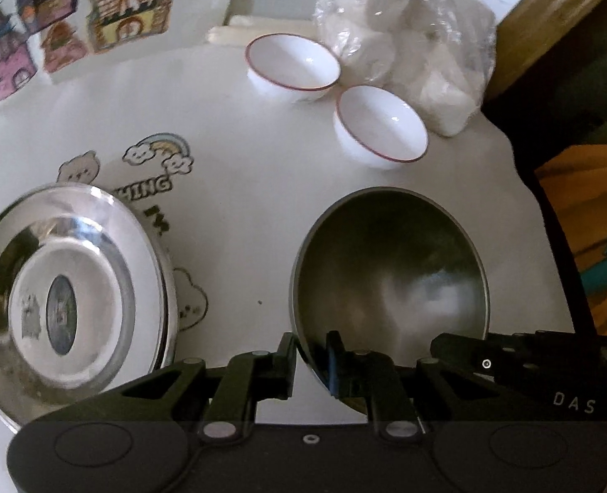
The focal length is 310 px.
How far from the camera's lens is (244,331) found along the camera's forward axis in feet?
0.651

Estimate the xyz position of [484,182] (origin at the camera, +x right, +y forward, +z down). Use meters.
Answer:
(0.220, 0.328, -0.081)

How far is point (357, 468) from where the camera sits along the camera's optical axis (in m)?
0.045

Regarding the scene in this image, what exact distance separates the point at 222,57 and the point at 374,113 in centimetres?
16.9

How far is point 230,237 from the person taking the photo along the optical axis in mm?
218

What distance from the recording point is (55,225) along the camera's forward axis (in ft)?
0.531

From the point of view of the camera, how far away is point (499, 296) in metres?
0.277

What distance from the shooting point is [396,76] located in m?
0.293

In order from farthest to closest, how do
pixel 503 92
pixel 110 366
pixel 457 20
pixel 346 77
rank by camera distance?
pixel 503 92 > pixel 346 77 > pixel 457 20 > pixel 110 366

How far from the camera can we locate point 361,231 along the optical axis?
0.588ft

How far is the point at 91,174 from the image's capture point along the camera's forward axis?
0.200 meters

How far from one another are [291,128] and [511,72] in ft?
1.143

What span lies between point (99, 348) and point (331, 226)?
163mm

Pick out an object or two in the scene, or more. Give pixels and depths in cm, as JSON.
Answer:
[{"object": "shiny steel plate", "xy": [71, 295], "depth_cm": 16.2}, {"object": "white table", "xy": [246, 166], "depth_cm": 24.1}]

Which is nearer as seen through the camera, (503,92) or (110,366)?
(110,366)

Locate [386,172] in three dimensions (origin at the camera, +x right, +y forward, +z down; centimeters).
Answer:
(7.8, 28.2, -7.1)

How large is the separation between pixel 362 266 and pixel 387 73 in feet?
0.768

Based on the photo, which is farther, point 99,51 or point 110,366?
point 99,51
